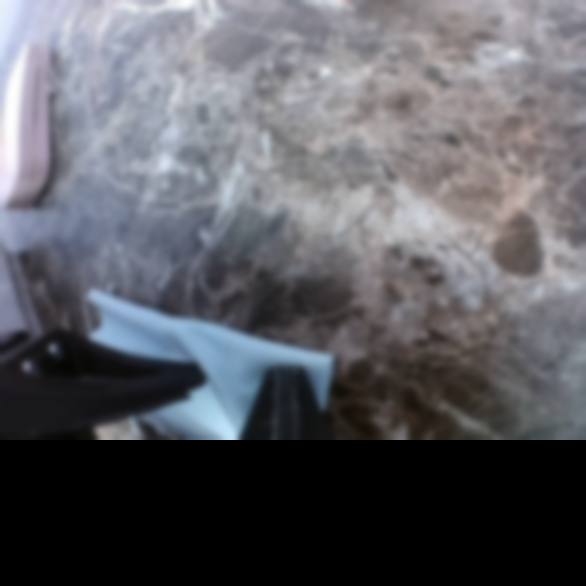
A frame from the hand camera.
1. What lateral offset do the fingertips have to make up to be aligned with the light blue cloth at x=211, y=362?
0.028 m left.
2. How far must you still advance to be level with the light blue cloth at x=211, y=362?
0.013 m ahead.
